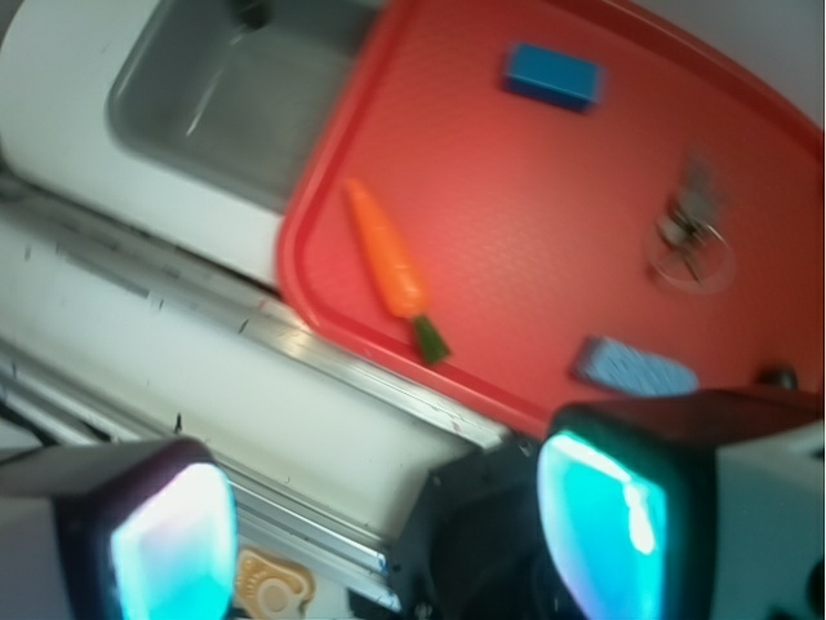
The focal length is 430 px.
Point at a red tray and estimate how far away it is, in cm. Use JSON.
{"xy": [523, 200], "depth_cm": 28.0}
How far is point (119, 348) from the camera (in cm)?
28.5
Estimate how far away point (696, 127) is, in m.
0.28
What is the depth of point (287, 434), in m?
0.28
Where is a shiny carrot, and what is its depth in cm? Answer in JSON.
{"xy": [396, 277], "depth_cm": 25.5}
